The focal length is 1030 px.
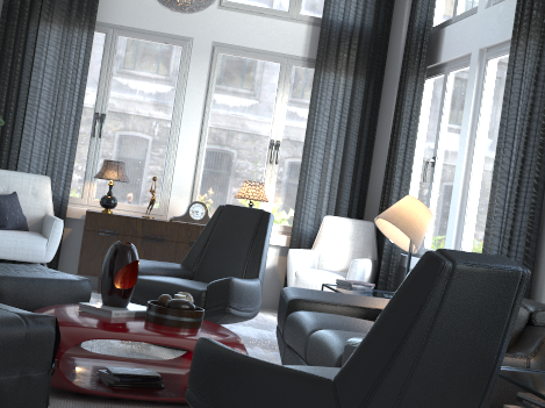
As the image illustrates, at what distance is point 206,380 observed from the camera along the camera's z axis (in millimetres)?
3025

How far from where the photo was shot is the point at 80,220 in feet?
27.1

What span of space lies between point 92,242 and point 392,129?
2.53 meters

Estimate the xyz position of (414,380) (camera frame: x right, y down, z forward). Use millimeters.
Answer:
(376, 467, 2718)

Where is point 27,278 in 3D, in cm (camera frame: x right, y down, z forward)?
(-115, 35, 494)

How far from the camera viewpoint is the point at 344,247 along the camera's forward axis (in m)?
8.21

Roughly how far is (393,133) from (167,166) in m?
1.84

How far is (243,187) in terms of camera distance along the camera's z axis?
8.04 metres

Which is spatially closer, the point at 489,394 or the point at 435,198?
the point at 489,394

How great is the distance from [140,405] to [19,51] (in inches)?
180

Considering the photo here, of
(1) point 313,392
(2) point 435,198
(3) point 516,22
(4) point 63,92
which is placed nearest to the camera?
(1) point 313,392

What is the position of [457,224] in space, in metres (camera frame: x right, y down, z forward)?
(1.24, 0.14, 6.85)

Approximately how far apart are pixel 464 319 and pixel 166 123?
5.87 meters

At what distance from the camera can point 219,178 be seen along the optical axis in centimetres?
842

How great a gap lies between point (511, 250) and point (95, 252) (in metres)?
3.46

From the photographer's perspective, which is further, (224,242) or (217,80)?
(217,80)

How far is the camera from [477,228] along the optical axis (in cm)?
659

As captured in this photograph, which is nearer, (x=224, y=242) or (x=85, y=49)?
(x=224, y=242)

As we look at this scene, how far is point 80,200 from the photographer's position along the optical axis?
824 cm

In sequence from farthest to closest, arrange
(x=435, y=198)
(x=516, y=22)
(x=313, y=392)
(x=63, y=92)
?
(x=63, y=92), (x=435, y=198), (x=516, y=22), (x=313, y=392)

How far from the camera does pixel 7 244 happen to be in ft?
24.2

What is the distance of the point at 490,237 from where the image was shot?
5.80 meters

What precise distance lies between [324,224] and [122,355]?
334 cm
